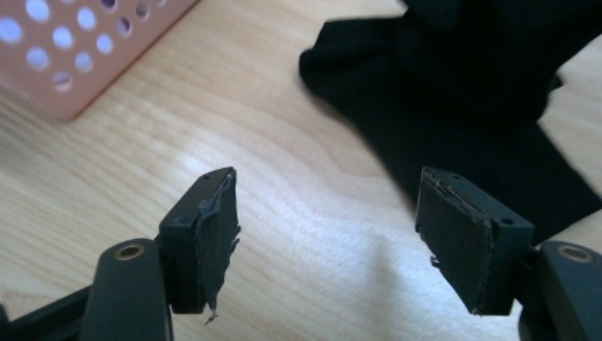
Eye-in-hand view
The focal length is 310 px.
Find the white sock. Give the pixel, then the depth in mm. I can't spot any white sock.
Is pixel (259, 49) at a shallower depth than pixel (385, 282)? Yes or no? no
